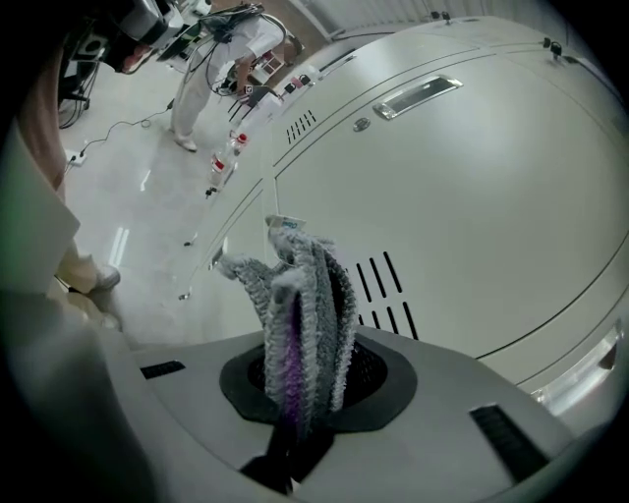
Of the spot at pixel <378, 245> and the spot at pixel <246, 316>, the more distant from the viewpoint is the spot at pixel <246, 316>.
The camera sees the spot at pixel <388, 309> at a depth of 3 in.
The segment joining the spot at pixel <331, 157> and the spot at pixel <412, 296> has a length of 6 in.
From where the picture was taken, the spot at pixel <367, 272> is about 4 in away.
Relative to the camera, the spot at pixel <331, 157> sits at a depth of 6 in.
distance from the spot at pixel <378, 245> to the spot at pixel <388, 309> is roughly 2 in
